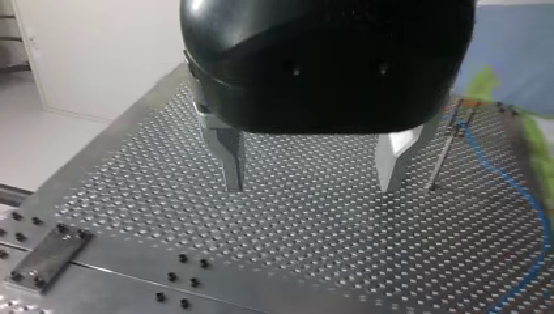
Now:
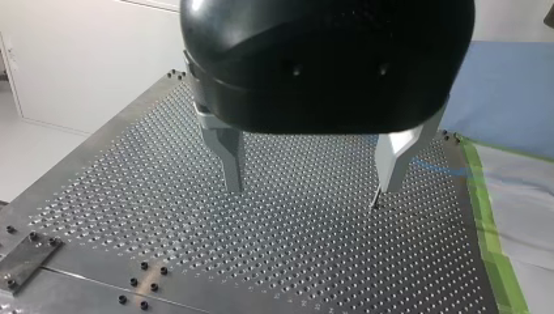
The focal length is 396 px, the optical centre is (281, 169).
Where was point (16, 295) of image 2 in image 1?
[43, 293]
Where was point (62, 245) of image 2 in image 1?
[91, 237]
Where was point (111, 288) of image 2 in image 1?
[148, 284]
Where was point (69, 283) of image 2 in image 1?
[102, 279]
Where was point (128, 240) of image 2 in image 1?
[163, 229]
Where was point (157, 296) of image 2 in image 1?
[198, 292]
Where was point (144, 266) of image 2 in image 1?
[182, 258]
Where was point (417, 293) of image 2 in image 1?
[491, 285]
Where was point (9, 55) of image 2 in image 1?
[31, 44]
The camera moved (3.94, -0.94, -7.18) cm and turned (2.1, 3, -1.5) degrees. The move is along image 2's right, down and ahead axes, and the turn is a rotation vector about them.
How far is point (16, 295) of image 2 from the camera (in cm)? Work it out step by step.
Match in image 1: (43, 293)
Lens distortion: small
With the camera's turn undone = (43, 293) rotated by (-2.1, -3, 1.5) degrees = (7, 307)
Parallax in y = 307 - 295 = 12 px
Pixels from centre = 307 - 169 = 138 px
Depth = (focal length * move down - pixels from centre * move ahead) / parallax = (396 * (-0.94) - 138 * (-7.18)) / 12 = (-372.24 - (-990.84)) / 12 = 618.6 / 12 = 51.6 cm
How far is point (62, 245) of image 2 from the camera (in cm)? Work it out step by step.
Match in image 1: (91, 237)
Lens distortion: small
With the camera's turn undone = (91, 237) rotated by (-2.1, -3, 1.5) degrees = (61, 249)
Parallax in y = 249 - 245 = 4 px, too small to triangulate
Depth ≈ 58.5 cm
